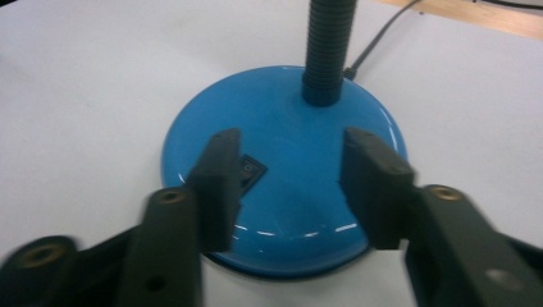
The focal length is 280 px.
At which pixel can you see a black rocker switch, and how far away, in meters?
[251,172], 0.140 meters

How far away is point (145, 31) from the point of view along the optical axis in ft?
0.897

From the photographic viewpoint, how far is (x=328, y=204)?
0.130 metres

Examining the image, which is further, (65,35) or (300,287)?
(65,35)

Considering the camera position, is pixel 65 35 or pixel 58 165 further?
pixel 65 35

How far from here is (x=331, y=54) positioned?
14.3 cm

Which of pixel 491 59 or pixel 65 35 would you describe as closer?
pixel 491 59

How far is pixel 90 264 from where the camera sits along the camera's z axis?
61 millimetres

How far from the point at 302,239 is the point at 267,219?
1.8 cm

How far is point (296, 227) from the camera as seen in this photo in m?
0.124

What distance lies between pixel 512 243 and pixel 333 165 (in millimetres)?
86

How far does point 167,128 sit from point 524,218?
21.8 centimetres

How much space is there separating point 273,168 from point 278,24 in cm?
18.6

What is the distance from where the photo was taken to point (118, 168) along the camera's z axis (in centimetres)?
17.3

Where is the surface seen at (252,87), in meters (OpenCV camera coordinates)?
(-0.012, -0.042, 0.179)

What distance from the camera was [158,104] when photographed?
0.208m

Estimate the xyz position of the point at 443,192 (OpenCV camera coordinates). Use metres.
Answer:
(0.045, 0.010, 0.072)

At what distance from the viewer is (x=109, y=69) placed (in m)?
0.236
